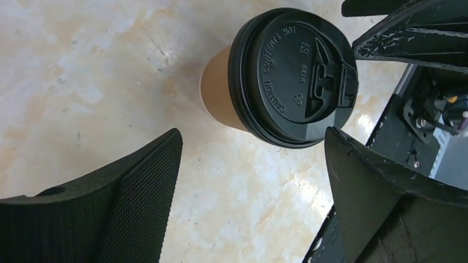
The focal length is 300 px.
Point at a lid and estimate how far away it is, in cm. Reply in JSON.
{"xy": [294, 84], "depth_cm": 17.5}
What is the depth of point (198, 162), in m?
0.247
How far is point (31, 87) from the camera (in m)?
0.193
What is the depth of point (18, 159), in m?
0.187
